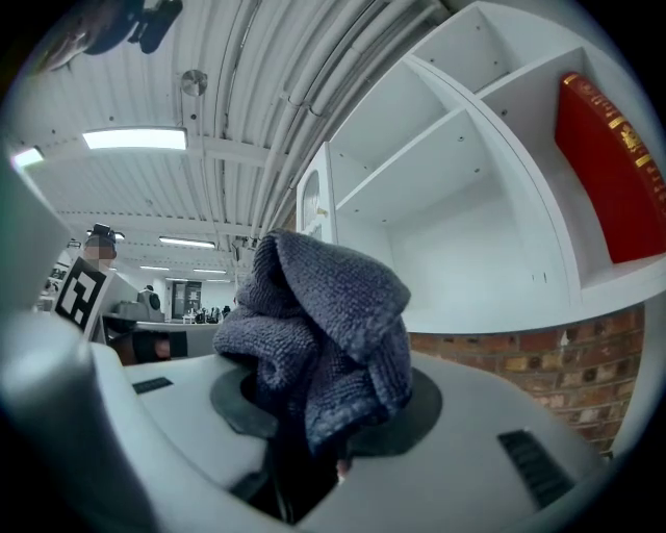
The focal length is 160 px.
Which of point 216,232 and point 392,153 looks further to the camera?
point 216,232

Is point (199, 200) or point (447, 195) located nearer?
point (447, 195)

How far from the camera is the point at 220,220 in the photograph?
255.7 cm

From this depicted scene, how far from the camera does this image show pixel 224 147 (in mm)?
1181

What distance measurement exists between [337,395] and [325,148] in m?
0.670

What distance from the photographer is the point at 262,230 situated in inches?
94.53

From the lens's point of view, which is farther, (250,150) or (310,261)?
(250,150)

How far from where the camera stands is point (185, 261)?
2.793 metres

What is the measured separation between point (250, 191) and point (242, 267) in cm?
175.8

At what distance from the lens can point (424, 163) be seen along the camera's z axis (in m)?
0.272

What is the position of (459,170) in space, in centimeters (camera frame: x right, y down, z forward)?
(29.5, -21.7, 27.4)

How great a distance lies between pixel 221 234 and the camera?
286.4cm

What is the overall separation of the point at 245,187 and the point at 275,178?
618mm

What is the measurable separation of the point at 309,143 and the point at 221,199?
5.856ft

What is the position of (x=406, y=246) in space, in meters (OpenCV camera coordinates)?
(0.253, -0.060, 0.505)

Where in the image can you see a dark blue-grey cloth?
(316, 329)

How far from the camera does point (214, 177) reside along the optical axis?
1.588m

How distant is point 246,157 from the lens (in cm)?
130.1
